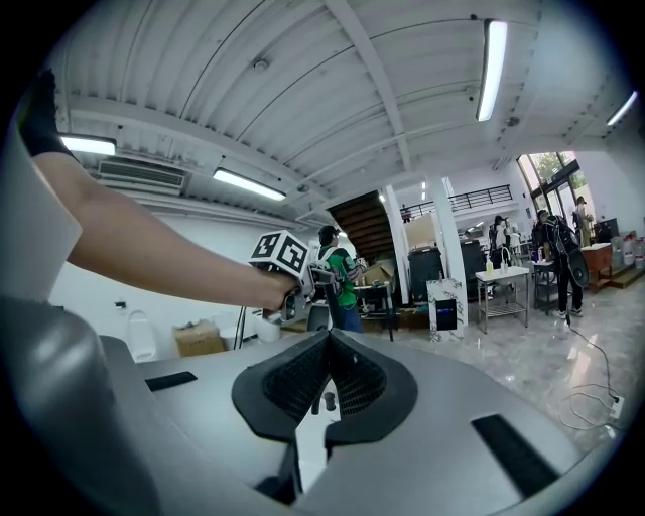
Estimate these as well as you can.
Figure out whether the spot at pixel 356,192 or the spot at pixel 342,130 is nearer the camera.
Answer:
the spot at pixel 342,130
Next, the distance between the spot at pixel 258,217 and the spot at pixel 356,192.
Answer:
2.05 m
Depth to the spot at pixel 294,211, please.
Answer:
3.73 m
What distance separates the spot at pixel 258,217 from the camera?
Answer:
2.95 m
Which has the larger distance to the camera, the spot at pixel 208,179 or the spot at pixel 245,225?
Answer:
the spot at pixel 245,225
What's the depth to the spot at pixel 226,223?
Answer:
2.82 m
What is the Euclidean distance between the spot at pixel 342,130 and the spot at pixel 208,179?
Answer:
2.18 m
